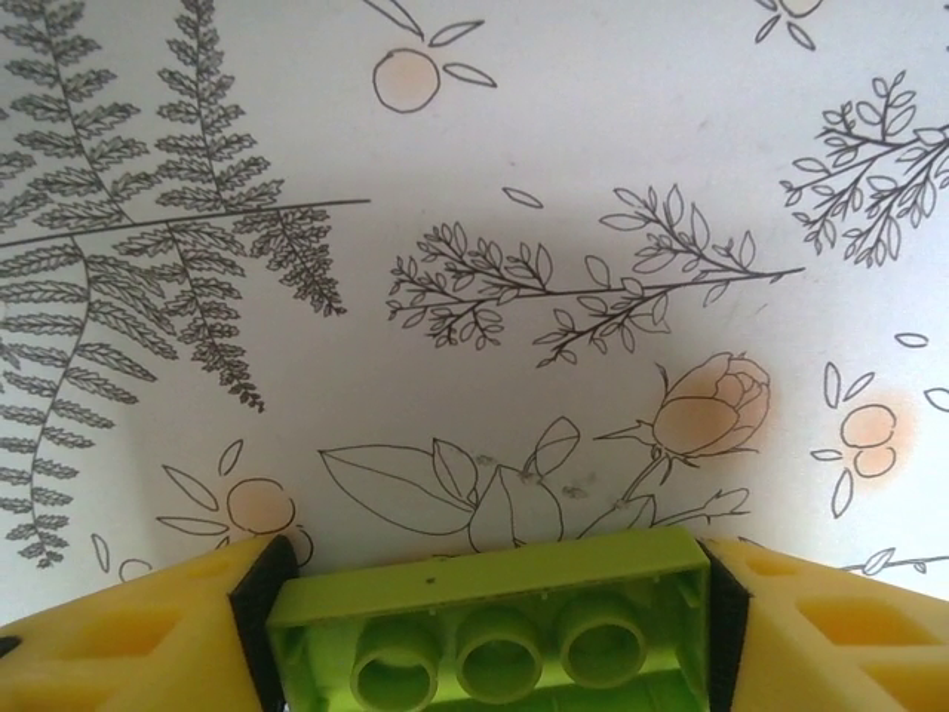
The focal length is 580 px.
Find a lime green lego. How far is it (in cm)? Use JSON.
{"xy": [587, 623], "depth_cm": 8.3}
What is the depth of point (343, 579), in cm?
8.9
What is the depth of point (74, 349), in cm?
8.3
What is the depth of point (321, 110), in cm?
7.5
